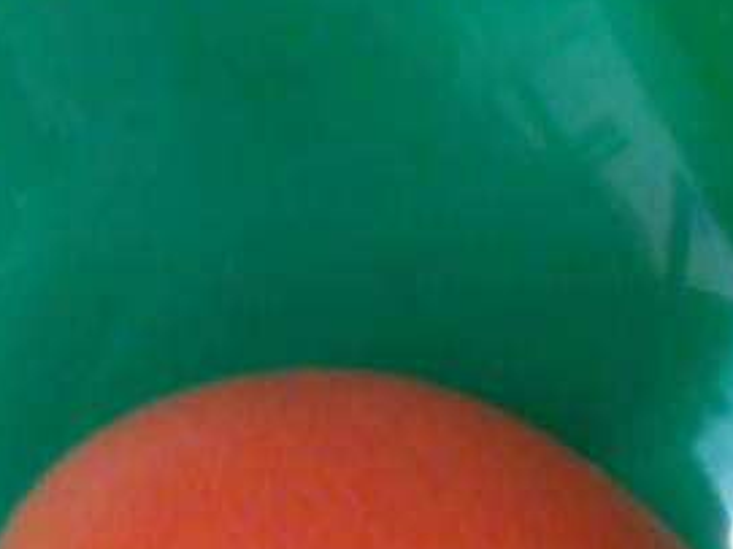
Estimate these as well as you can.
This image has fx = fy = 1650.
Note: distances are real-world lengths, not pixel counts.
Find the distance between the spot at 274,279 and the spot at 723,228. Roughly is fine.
Approximately 4 cm.
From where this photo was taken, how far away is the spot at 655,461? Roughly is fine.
I'd say 16 cm.
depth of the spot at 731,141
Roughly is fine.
Maybe 16 cm.
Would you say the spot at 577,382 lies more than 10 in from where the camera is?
no
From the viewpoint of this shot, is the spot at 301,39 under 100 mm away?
no
